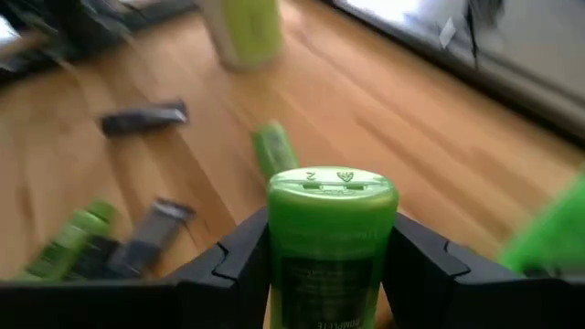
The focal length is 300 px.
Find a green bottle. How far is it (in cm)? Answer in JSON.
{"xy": [332, 204], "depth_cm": 7.3}
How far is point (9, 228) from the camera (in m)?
0.31
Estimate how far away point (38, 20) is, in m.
0.52
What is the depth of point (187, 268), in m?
0.06
